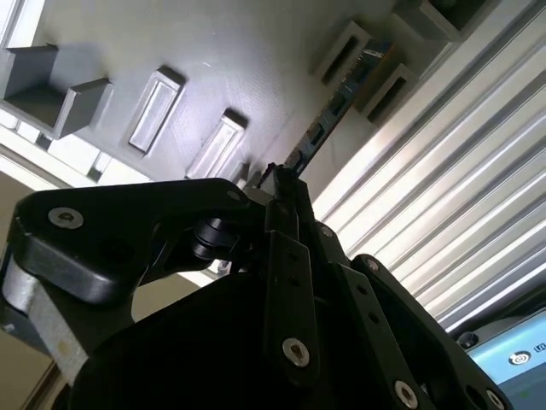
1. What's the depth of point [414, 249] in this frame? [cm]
Depth: 28.1 centimetres.
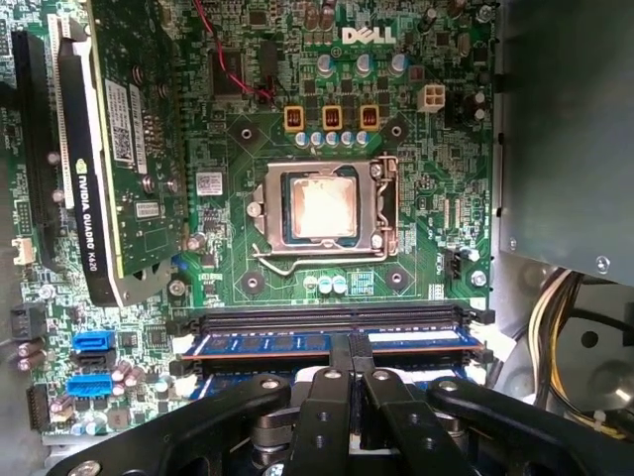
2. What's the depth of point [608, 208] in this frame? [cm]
Depth: 13.6 centimetres.
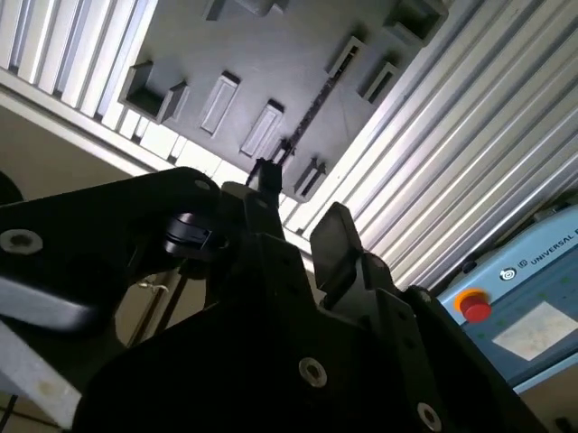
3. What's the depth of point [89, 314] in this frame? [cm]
Depth: 6.2 centimetres.
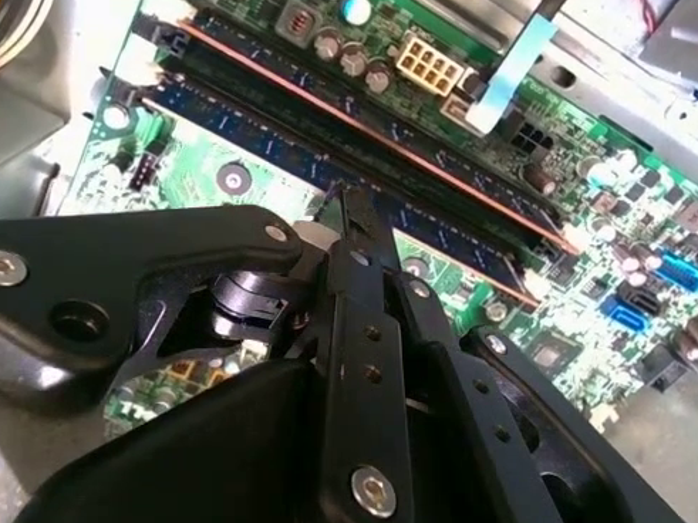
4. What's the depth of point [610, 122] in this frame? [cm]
Depth: 19.6 centimetres.
